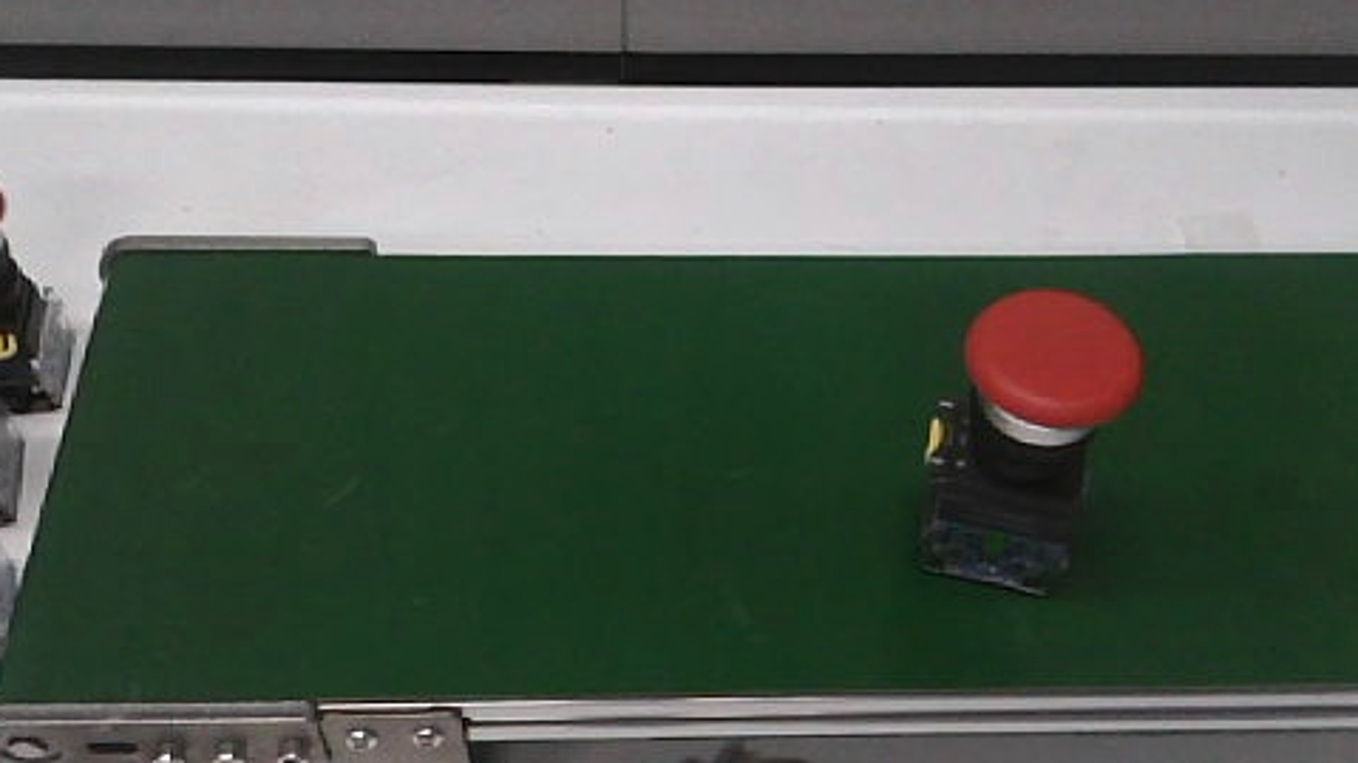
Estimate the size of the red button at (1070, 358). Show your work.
Actual span ≈ 3.8 cm
Edges: (968, 358), (1141, 358)
Span in pixels = 1141 - 968 = 173 px
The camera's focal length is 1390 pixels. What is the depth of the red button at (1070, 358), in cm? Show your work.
Depth = focal length * actual span / span in pixels = 1390 * 3.8 / 173 = 30.5 cm
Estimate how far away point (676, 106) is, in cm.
55.5
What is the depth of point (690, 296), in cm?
40.7
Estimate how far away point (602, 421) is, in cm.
38.0
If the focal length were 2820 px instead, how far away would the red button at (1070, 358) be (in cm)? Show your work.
Depth = focal length * actual span / span in pixels = 2820 * 3.8 / 173 = 61.9 cm
